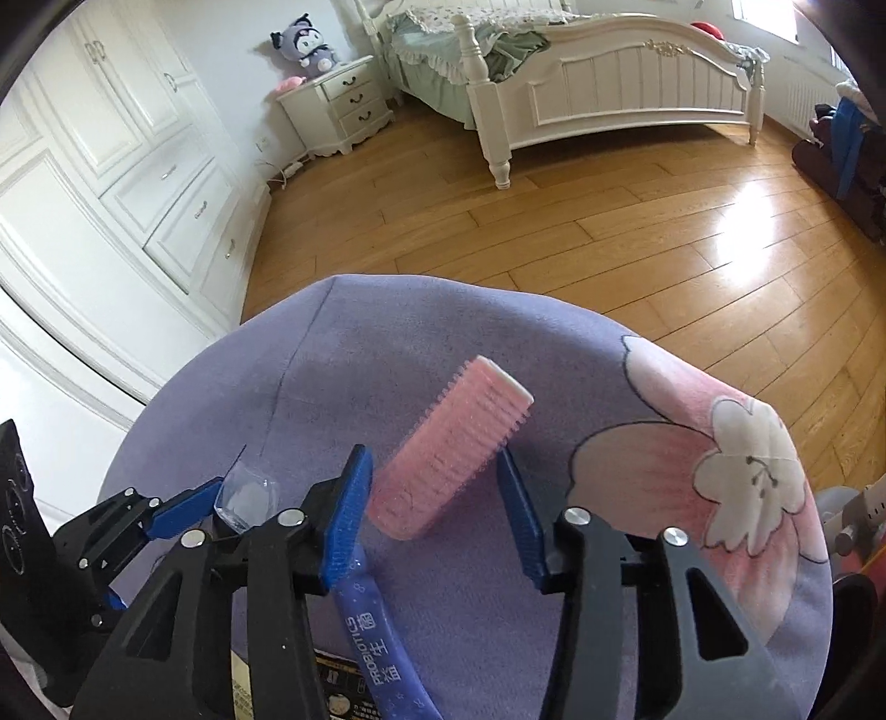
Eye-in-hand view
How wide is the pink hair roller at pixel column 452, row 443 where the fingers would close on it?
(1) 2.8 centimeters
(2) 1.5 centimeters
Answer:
(1) 2.8 centimeters
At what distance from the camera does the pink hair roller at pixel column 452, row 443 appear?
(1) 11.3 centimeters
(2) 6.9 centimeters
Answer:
(1) 11.3 centimeters
